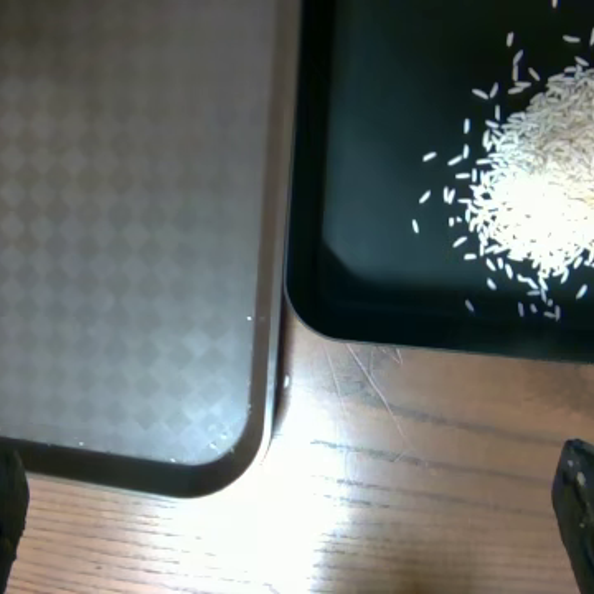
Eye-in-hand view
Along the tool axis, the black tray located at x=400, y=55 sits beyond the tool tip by 19.2 cm.
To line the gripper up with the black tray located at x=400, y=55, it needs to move 5.3 cm right.
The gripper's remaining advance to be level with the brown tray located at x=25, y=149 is 21.2 cm.
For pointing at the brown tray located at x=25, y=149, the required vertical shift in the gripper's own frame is up.
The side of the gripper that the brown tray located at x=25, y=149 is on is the left.
